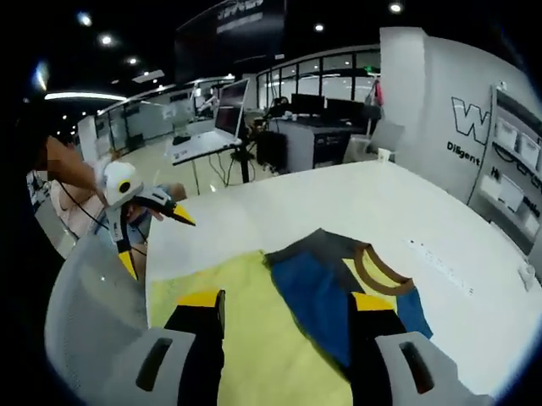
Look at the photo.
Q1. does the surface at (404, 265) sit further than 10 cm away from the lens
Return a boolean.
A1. true

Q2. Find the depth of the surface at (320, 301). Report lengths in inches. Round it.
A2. 10 in

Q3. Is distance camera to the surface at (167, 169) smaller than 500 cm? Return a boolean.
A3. true

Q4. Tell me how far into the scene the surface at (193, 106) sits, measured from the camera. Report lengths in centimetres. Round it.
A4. 435 cm

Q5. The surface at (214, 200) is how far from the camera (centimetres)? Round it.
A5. 52 cm

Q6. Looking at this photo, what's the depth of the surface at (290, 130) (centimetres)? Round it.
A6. 228 cm

